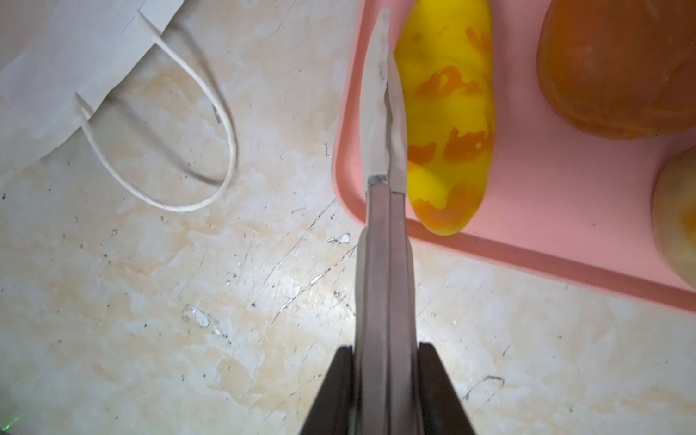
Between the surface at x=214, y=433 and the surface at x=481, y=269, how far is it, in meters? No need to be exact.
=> They're about 0.22 meters apart.
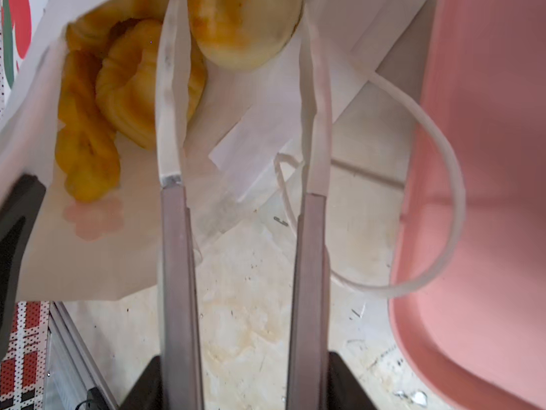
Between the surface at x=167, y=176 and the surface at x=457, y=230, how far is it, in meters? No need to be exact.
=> They're about 0.12 meters apart.
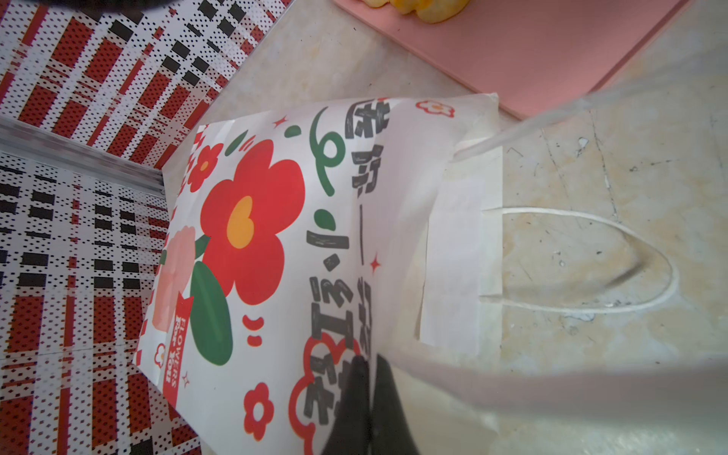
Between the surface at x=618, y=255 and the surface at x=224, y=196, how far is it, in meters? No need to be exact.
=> They're about 0.27 meters apart.
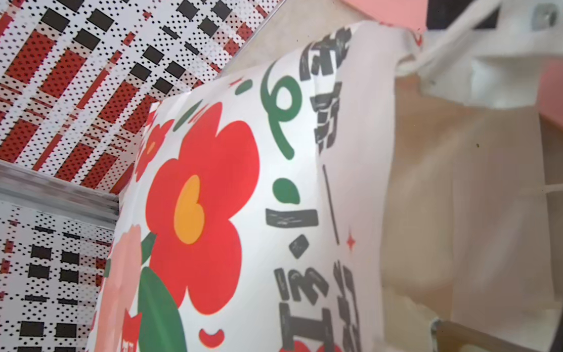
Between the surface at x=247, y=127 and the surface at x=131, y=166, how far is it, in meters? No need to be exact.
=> They're about 0.53 meters apart.
